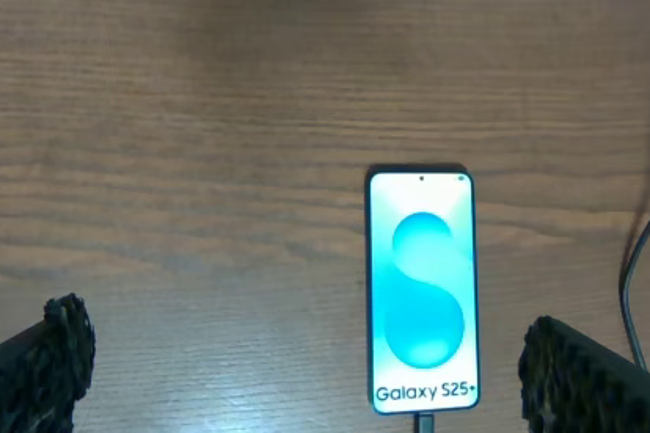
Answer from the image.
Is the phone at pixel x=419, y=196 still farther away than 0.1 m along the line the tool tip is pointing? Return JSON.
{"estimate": true}
